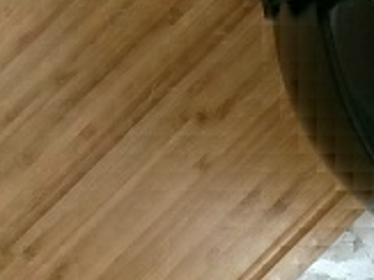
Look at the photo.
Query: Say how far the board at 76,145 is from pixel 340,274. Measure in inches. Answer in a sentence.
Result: From the board at 76,145 to pixel 340,274 it is 7.2 inches.
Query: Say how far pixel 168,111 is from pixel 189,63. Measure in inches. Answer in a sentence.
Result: From pixel 168,111 to pixel 189,63 it is 1.3 inches.
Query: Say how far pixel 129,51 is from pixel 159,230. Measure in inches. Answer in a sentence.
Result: From pixel 129,51 to pixel 159,230 it is 4.6 inches.
